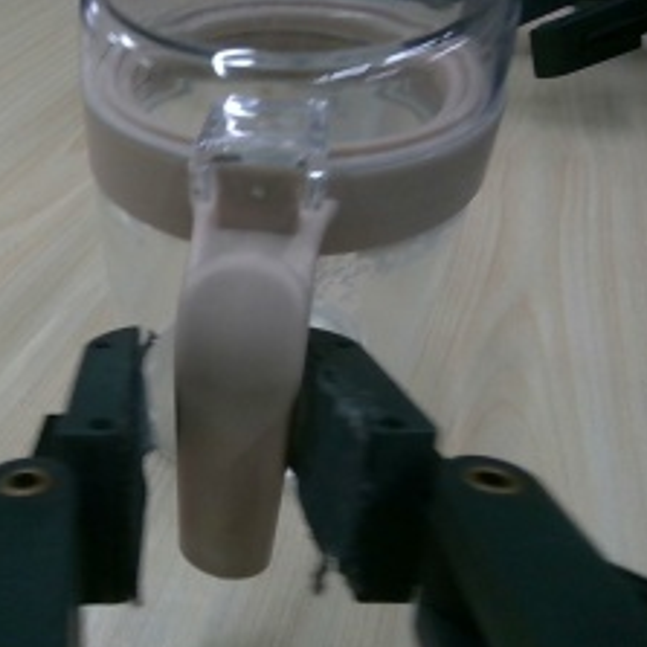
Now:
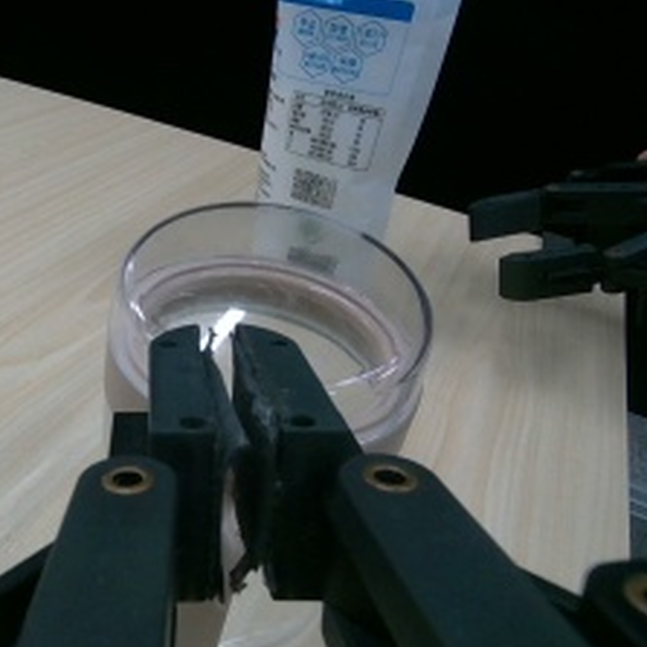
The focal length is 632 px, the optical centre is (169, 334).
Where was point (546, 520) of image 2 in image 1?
[638, 285]
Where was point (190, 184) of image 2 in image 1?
hidden
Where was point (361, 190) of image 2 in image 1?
out of view
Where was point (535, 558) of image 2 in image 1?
[632, 325]
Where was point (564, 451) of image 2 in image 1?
[643, 212]
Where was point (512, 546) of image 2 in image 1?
[602, 318]
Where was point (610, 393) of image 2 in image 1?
out of view
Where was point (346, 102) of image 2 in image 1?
out of view
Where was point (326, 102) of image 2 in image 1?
out of view
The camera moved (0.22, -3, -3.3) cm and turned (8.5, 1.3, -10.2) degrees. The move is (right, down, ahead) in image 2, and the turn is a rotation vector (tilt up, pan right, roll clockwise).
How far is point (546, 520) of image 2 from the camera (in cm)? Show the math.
Same point in image 1: (638, 285)
Lens distortion: small
Corrected for the turn = (638, 285) rotated by (-8.5, -1.3, 10.2) degrees = (613, 461)
Disparity in x = 613 - 546 = 67 px
Pixels from centre = 613 - 169 = 444 px
Depth = (focal length × move right - pixels from centre × move ahead) / disparity = (632 × 0.22 - 444 × (-3.3)) / 67 = (139.04 - (-1465.2)) / 67 = 1604.24 / 67 = 23.9 cm
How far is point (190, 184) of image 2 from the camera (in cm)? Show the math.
Same point in image 1: hidden, so can't triangulate
Estimated depth ≈ 47.4 cm
